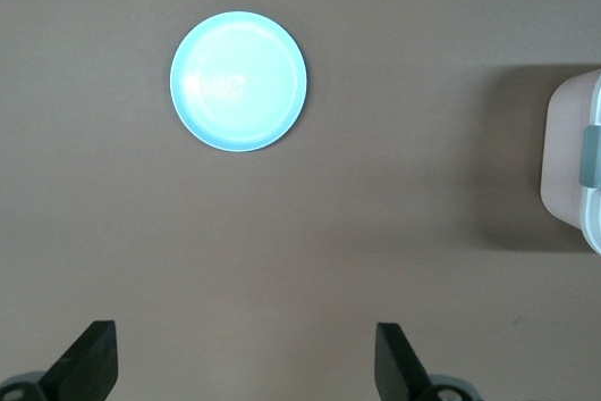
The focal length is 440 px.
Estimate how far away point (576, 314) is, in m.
0.63
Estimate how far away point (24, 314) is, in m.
0.67
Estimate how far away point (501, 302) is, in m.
0.63
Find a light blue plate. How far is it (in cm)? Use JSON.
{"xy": [238, 80], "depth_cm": 60.1}
